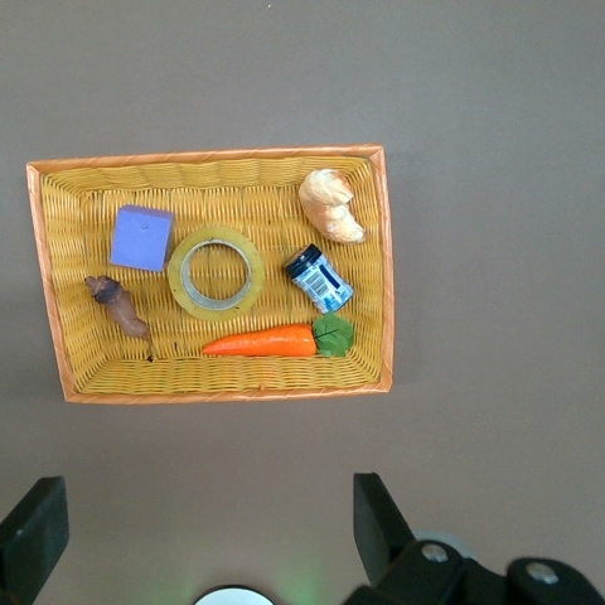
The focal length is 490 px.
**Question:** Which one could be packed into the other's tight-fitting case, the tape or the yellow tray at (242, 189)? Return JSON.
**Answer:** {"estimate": "the tape"}

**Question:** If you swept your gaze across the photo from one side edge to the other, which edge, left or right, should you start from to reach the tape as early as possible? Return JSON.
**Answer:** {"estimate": "left"}

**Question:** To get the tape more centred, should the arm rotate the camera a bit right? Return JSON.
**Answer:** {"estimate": "no"}

